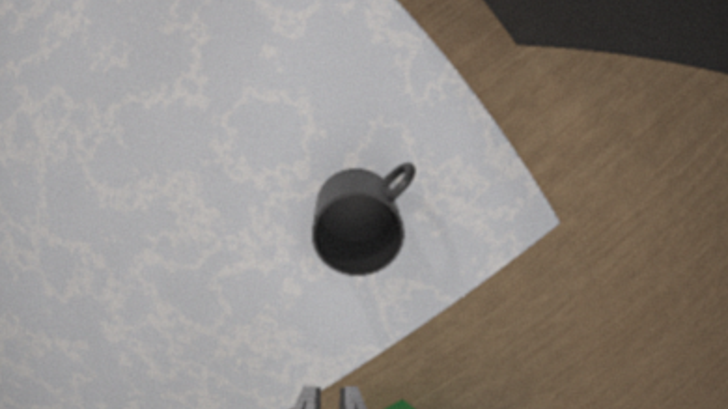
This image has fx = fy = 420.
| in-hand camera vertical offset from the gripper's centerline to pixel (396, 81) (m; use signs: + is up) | +0.082 |
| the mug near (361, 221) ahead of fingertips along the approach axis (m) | 0.316 |
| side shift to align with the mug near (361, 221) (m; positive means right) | +0.027 |
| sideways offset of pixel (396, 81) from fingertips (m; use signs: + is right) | +0.059 |
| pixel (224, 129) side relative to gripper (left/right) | left |
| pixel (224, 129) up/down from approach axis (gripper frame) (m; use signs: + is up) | +0.034 |
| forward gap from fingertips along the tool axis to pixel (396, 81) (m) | 0.318 |
